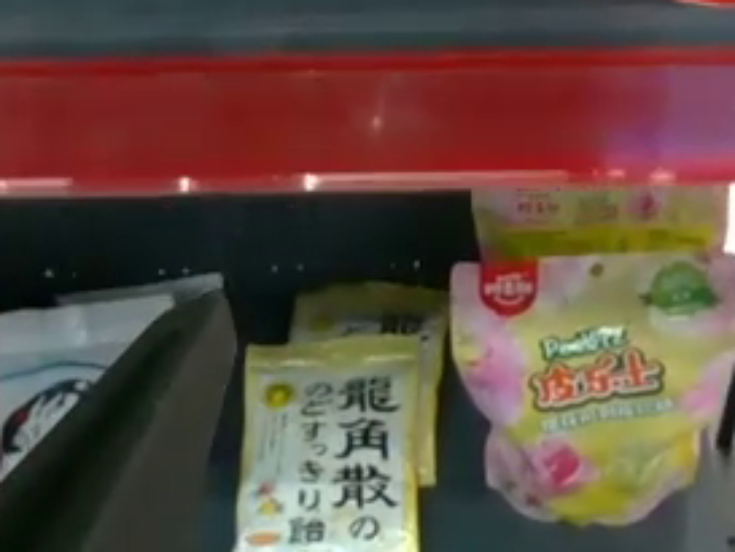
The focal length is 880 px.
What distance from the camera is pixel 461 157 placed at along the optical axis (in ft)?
0.892

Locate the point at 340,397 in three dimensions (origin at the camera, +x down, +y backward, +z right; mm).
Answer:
(91, -659, -19)

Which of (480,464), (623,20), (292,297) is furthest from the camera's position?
(292,297)

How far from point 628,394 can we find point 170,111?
35.4 centimetres

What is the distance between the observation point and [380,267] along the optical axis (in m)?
0.744

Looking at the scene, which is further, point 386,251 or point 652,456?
point 386,251

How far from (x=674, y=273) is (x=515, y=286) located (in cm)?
9.6

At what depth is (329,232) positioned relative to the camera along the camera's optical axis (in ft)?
2.390

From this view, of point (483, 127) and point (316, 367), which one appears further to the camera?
point (316, 367)

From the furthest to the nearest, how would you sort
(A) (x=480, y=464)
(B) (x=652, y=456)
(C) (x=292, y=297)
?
(C) (x=292, y=297) → (A) (x=480, y=464) → (B) (x=652, y=456)

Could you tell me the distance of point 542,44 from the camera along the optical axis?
25.9 cm

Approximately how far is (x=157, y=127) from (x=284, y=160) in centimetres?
3.8

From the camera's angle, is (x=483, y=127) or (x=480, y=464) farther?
(x=480, y=464)

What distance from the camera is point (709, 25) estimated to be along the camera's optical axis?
0.834 feet

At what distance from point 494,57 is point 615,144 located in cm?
4.4

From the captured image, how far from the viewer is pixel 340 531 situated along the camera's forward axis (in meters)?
0.603

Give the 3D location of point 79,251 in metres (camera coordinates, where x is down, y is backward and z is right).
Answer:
(-0.017, -0.776, -0.234)

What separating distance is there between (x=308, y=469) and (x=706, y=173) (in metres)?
0.434

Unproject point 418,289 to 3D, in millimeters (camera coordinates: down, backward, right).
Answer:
(12, -729, 42)

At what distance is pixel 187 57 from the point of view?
0.903 feet

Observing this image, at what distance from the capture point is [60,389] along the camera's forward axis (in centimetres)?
67.7

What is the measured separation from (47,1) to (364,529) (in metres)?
0.411

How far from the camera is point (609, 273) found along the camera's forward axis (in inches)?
20.38
